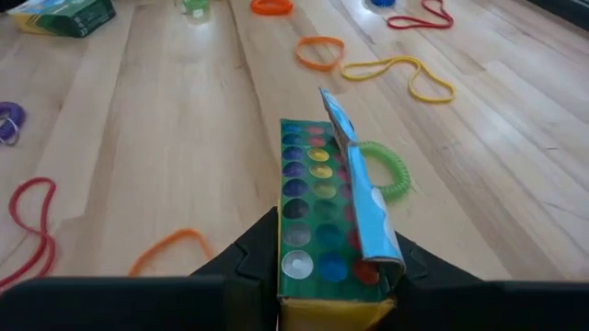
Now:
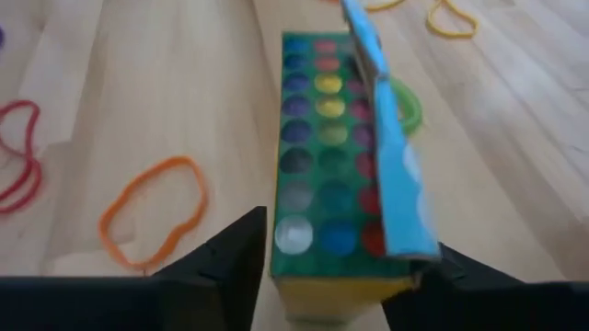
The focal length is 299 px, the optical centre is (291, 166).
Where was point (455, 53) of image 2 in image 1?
[436, 118]
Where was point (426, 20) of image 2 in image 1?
[408, 87]
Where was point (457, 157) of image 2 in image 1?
[446, 219]
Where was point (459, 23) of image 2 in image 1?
[438, 90]
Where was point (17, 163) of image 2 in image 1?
[33, 240]
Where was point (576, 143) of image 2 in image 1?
[554, 201]
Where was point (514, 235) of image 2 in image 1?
hidden
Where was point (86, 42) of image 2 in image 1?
[99, 119]
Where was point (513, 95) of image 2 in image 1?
[492, 155]
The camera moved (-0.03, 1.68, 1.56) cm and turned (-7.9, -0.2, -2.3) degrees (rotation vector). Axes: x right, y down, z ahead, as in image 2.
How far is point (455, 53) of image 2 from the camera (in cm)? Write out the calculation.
Match in image 1: (436, 118)
Lens distortion: small
With the camera's turn undone = (436, 118) rotated by (7.9, 0.2, 2.3) degrees = (445, 81)
Shift in y = 81 - 53 = 28 px
Pixels from centre = 81 - 166 = -85 px
Depth = (focal length * move down - pixels from centre * move ahead) / shift = (299 * 1.68 - (-85) * 1.56) / 28 = (502.32 - (-132.6)) / 28 = 634.92 / 28 = 22.7 cm
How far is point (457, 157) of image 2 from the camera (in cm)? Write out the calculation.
Match in image 1: (446, 219)
Lens distortion: small
With the camera's turn undone = (446, 219) rotated by (7.9, 0.2, 2.3) degrees = (443, 183)
Shift in y = 183 - 157 = 26 px
Pixels from centre = 183 - 166 = 17 px
Depth = (focal length * move down - pixels from centre * move ahead) / shift = (299 * 1.68 - 17 * 1.56) / 26 = (502.32 - 26.52) / 26 = 475.8 / 26 = 18.3 cm
